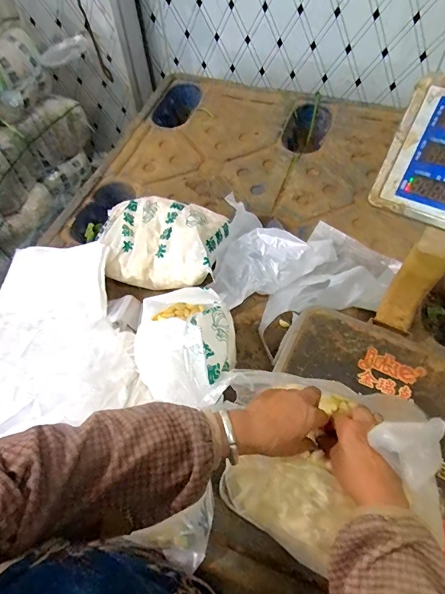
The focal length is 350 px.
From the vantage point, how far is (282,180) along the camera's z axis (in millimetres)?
876

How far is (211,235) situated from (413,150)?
386mm

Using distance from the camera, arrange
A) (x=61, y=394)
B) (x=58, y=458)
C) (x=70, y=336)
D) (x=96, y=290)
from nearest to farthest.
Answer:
(x=58, y=458) → (x=61, y=394) → (x=70, y=336) → (x=96, y=290)

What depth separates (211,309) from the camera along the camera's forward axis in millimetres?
507

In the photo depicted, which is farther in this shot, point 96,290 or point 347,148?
point 347,148

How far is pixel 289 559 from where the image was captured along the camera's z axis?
1.583 feet

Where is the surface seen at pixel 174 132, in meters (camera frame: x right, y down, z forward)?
(-0.136, -0.466, 0.994)

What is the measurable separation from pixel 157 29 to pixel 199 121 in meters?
0.552

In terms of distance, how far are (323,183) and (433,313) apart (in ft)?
1.285

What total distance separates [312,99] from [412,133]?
721 mm

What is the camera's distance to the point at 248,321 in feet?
2.270

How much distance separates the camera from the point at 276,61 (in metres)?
1.222

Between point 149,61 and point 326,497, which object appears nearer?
point 326,497

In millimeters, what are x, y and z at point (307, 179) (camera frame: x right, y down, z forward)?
(210, -291, 872)

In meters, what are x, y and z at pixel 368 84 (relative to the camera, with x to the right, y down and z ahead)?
(0.492, -0.714, 1.183)

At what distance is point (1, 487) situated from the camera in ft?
0.769

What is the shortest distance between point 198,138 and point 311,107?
13.70 inches

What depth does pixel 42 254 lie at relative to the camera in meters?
0.767

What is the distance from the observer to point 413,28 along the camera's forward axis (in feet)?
3.412

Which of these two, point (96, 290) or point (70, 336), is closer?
point (70, 336)

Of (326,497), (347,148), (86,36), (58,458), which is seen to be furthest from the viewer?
(86,36)

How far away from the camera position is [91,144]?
1474 millimetres

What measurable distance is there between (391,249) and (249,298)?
323 mm
